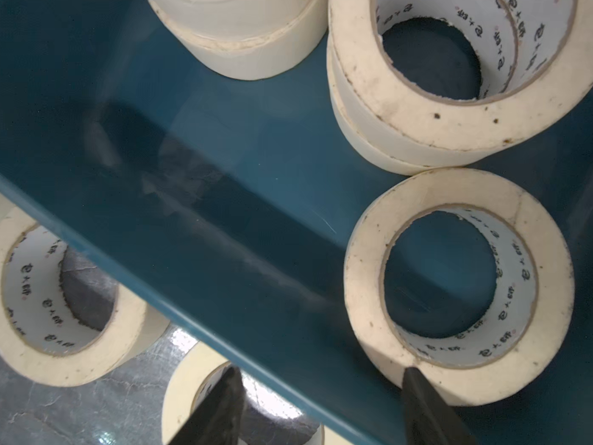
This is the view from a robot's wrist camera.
To line the hand up with the top roll near (539, 25), how far left or right, and how far up or down? Tell me briefly.
Answer:
Adjust 4 inches to the right and 4 inches up.
Figure out the distance from the fingertips to the placed roll near (477, 365). Tell me briefly.
Answer:
Something like 4 inches.
